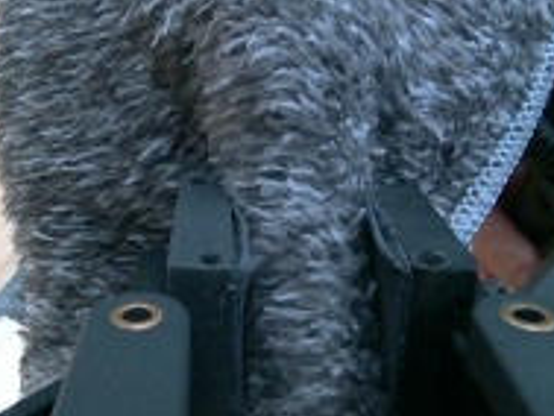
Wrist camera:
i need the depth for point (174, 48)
10.7 cm
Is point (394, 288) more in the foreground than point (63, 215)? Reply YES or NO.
YES
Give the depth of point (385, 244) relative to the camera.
8.8 cm
